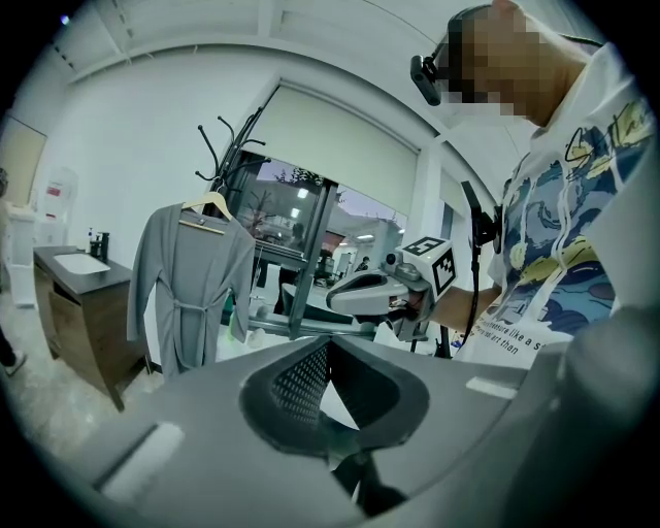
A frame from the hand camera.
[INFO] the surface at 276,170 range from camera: 42.9 inches
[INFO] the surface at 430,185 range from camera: 48.7 inches
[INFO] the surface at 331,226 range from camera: 51.4 inches
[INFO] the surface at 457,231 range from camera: 69.4 inches
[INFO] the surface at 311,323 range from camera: 57.9 inches
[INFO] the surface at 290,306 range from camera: 53.4 inches
